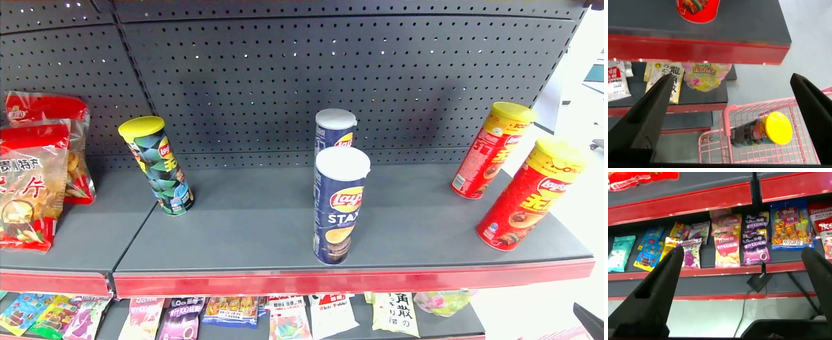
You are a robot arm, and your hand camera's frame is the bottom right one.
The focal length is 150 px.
Prompt: Pick the farther one: the surface at [732, 311] or the surface at [791, 217].
Response: the surface at [732, 311]

Prompt: Pick the farther one: the surface at [772, 247] or the surface at [758, 304].
Response: the surface at [758, 304]

Prompt: Pick the farther one: the surface at [711, 204] or the surface at [804, 231].
Response: the surface at [804, 231]

Prompt: Report the depth value at the surface at [808, 240].
Response: 56.3 cm

